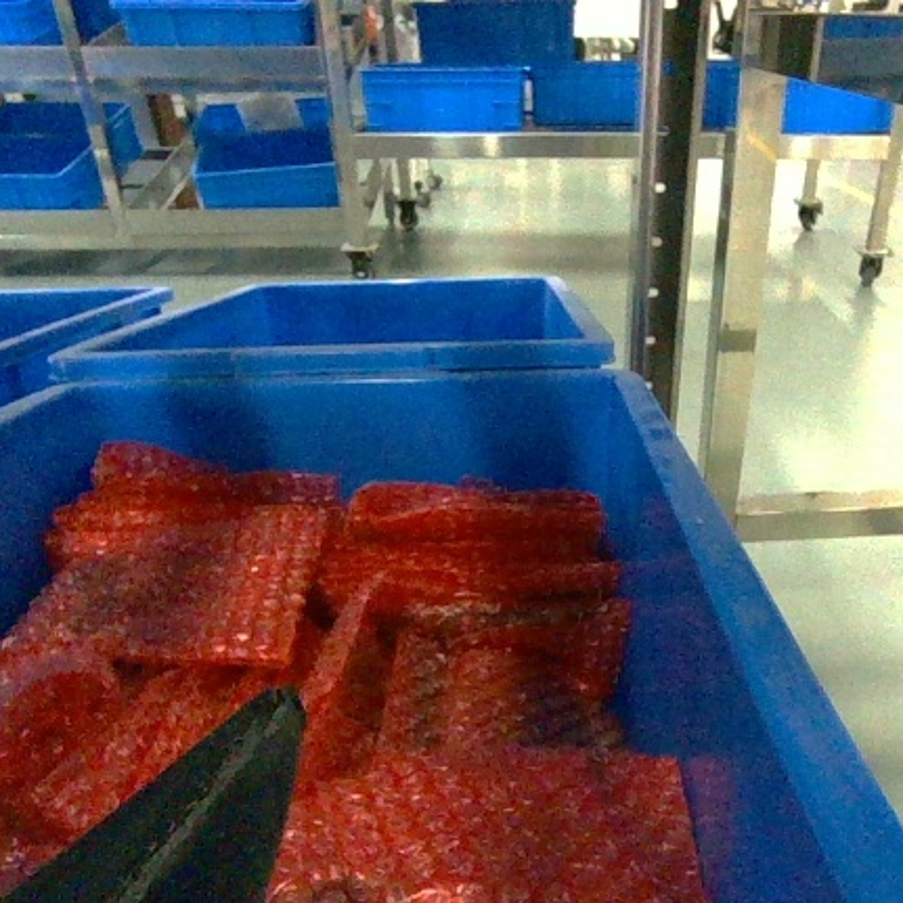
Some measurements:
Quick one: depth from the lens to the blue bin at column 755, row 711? The depth is 197 mm.
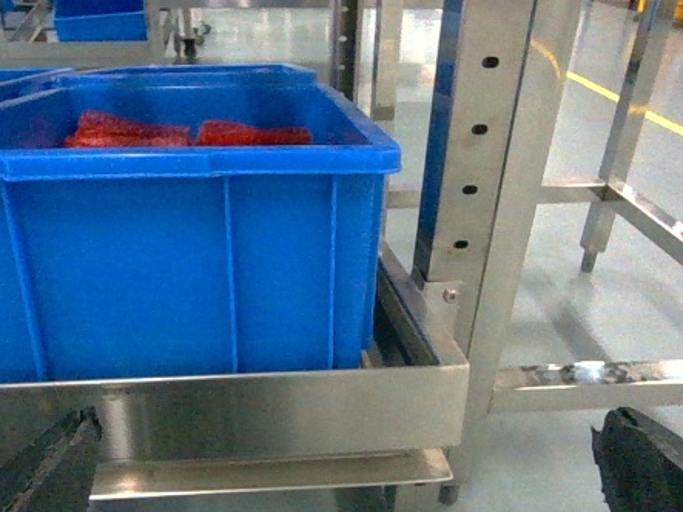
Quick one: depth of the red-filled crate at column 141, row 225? The depth is 384 mm.
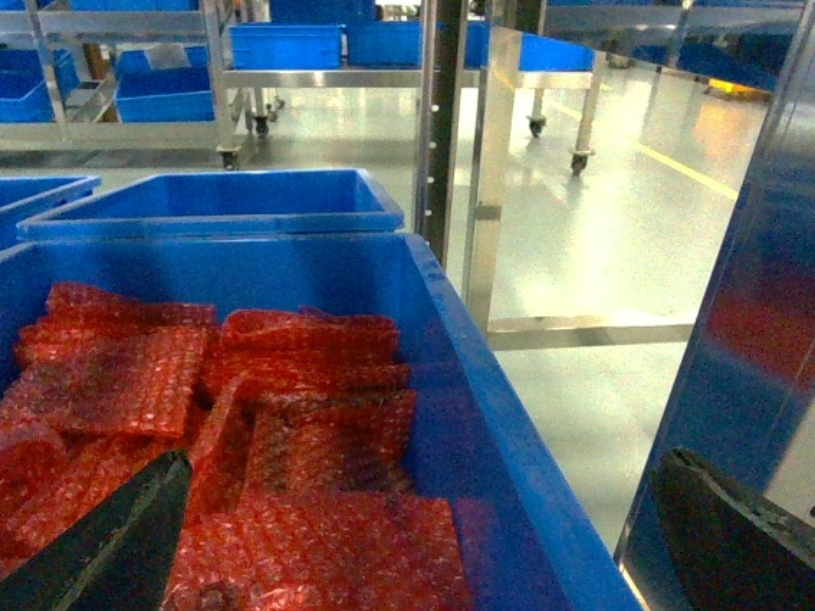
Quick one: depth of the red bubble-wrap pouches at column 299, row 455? The depth is 366 mm.
